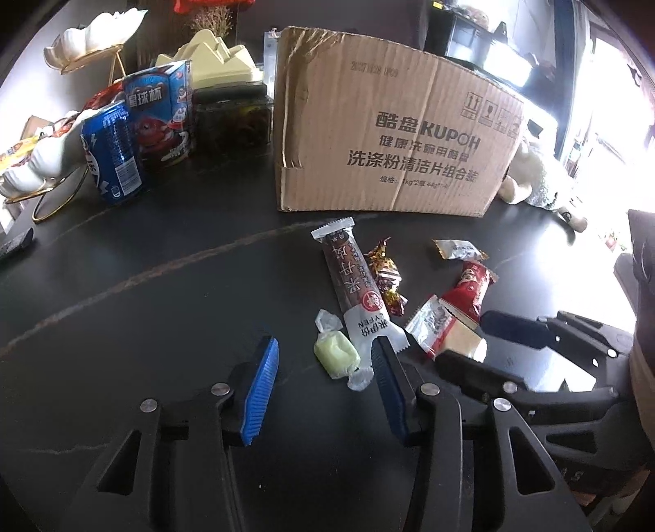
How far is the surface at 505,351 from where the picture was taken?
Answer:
about 14.9 cm
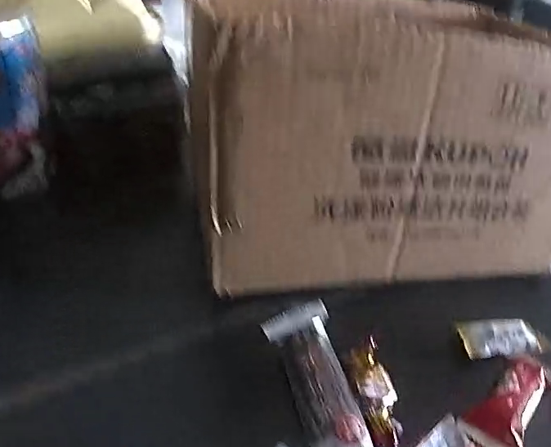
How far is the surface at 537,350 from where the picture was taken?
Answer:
about 25.3 cm
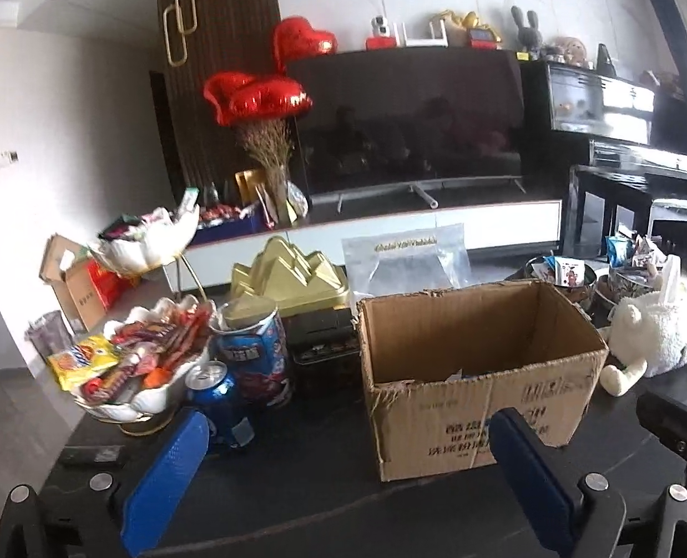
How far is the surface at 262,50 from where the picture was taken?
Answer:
about 142.3 cm
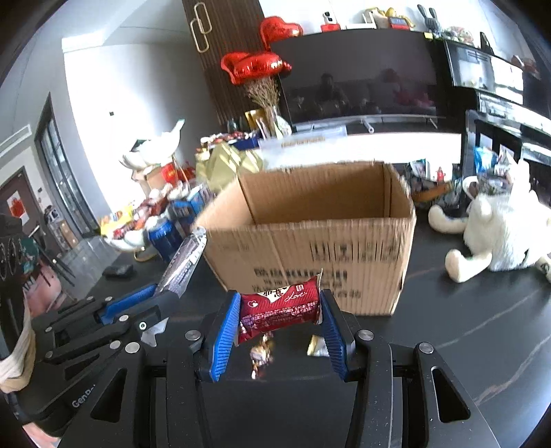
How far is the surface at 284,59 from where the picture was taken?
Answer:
about 112.8 cm
